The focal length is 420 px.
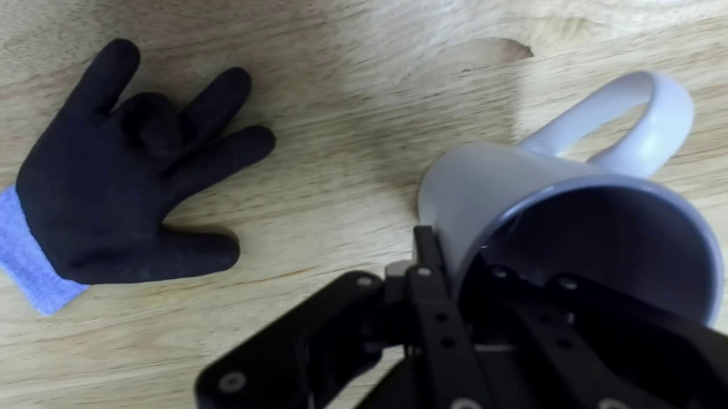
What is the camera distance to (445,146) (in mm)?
242

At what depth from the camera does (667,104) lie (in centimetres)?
15.7

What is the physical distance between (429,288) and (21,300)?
279 mm

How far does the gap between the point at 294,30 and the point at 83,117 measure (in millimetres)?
118

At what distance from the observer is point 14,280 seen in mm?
249

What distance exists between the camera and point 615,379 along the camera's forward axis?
7.7cm

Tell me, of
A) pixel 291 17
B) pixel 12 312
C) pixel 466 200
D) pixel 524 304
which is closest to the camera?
pixel 524 304

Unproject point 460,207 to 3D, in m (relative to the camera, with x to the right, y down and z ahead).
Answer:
(0.035, 0.000, 0.152)

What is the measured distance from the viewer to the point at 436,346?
3.49 inches

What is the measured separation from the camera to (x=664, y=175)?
0.819ft

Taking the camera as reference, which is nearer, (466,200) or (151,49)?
(466,200)

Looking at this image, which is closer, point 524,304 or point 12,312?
point 524,304

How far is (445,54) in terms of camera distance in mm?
228

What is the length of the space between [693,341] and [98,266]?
27.0 cm

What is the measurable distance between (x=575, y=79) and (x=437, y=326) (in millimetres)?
197

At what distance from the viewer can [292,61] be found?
0.228 m

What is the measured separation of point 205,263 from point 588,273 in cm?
20.4

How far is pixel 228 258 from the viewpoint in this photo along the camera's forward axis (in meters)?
0.246

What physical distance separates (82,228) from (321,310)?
195mm

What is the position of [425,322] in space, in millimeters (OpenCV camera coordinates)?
(14, 27, 96)

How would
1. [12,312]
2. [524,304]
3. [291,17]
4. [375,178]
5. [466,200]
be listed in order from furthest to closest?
1. [12,312]
2. [375,178]
3. [291,17]
4. [466,200]
5. [524,304]

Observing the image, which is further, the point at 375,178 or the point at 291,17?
the point at 375,178

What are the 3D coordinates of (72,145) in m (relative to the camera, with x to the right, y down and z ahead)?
(-0.154, -0.032, 0.219)
